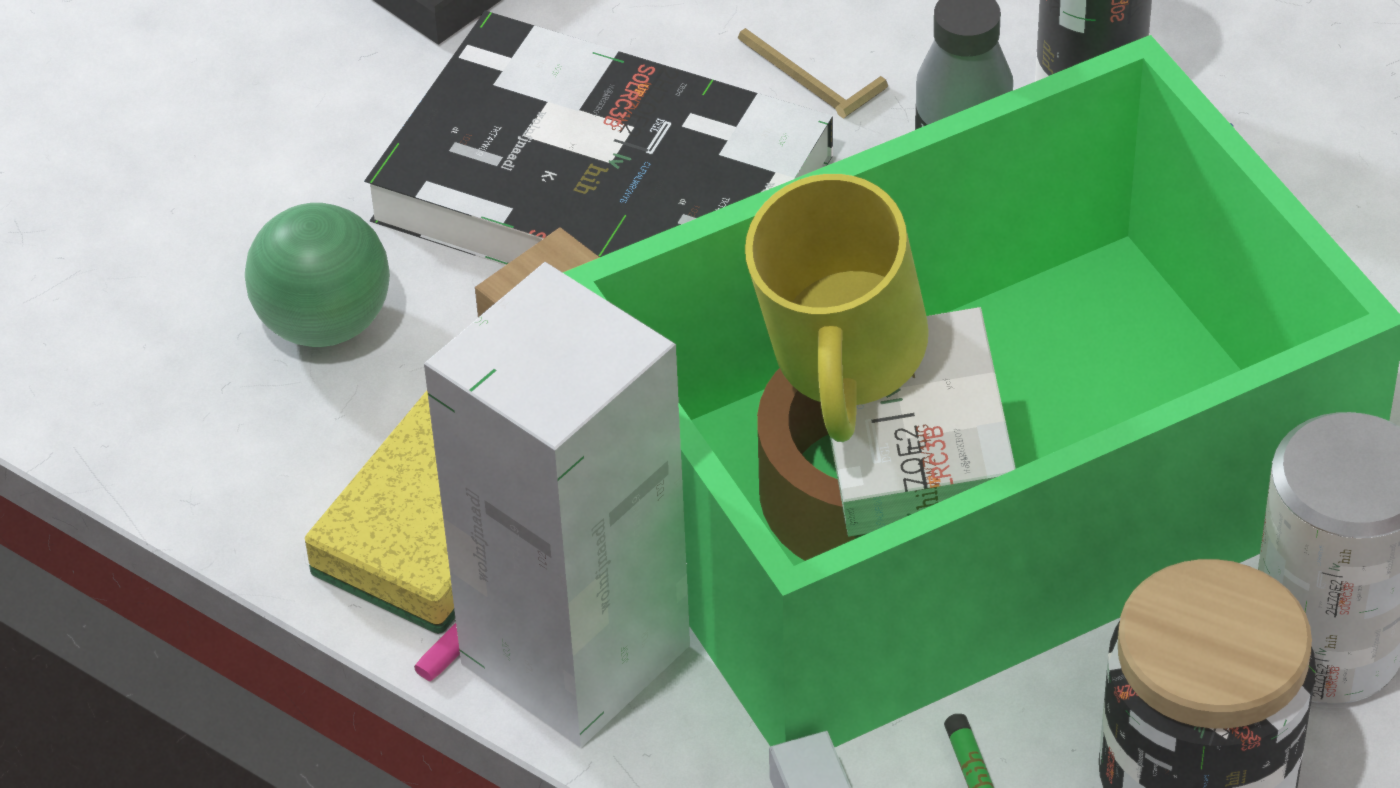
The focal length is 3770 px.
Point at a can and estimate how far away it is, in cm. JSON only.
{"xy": [1340, 546], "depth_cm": 152.5}
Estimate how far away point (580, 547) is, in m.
1.512
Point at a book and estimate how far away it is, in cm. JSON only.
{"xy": [579, 146], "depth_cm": 180.0}
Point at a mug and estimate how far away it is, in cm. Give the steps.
Location: (831, 265)
Endpoints: (805, 178), (874, 400)
Size in pixels = √((874 - 805)² + (400 - 178)²) = 232 px
Physical size ≈ 10.2 cm
Distance from the camera = focal length · physical size / size in pixels = 3770 · 10.2 / 232 = 165.8 cm
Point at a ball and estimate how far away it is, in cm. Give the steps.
Location: (317, 274)
Endpoints: (284, 210), (348, 338)
Size in pixels = √((348 - 284)² + (338 - 210)²) = 143 px
Physical size ≈ 6.5 cm
Distance from the camera = focal length · physical size / size in pixels = 3770 · 6.5 / 143 = 171.4 cm
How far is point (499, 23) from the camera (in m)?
1.858
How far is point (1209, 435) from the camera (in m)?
1.577
